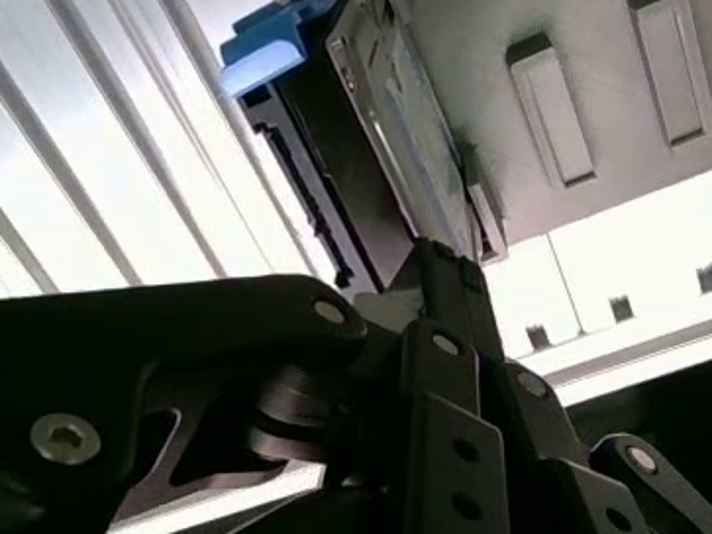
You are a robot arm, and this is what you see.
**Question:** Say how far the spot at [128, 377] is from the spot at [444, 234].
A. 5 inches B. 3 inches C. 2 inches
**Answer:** A. 5 inches

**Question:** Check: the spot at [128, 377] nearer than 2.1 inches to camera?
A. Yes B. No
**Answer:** B. No

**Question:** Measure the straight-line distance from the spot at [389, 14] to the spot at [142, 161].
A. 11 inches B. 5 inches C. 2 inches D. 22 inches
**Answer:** B. 5 inches

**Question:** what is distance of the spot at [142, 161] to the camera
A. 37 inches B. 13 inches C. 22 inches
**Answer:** B. 13 inches

